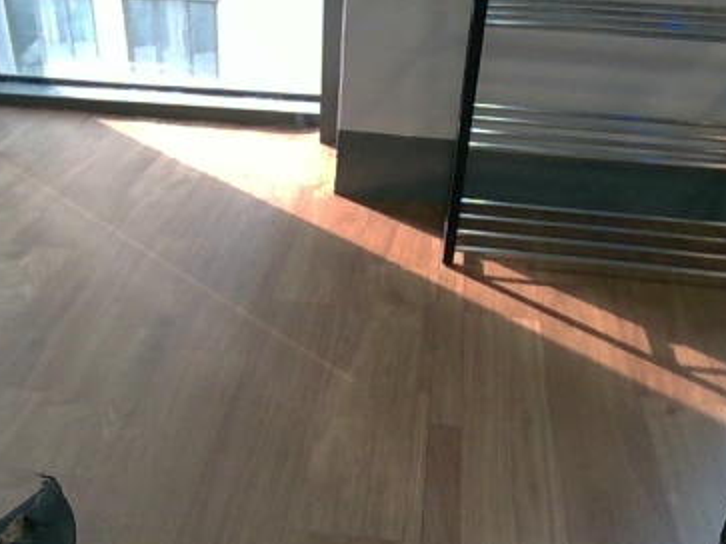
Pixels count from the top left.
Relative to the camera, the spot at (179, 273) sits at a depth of 1142mm.
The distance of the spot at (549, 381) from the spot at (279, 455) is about 343mm.
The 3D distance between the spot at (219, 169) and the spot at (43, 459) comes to 790mm.
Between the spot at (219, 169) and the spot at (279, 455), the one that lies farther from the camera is the spot at (219, 169).
